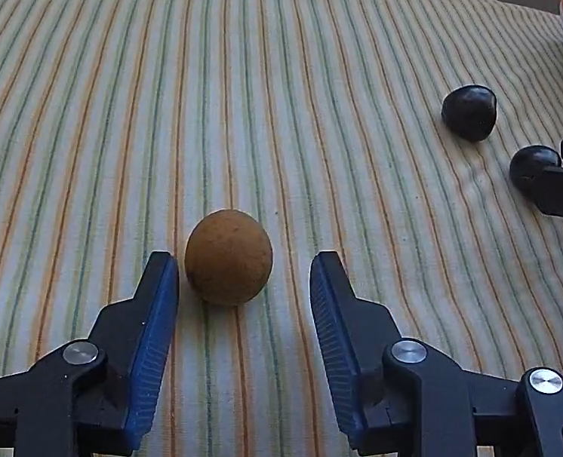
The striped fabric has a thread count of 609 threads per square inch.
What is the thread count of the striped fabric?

609 threads per square inch

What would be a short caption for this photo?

Gripper reaching for a round brown object

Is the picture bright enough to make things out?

Yes, the light is soft and even enough to see everything clearly.

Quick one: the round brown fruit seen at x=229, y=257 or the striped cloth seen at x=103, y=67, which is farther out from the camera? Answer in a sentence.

Depth comparison of the striped cloth seen at x=103, y=67 and the round brown fruit seen at x=229, y=257: the farther is the striped cloth.

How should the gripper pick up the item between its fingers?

Close gently around its sides

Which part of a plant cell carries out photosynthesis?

The chloroplast

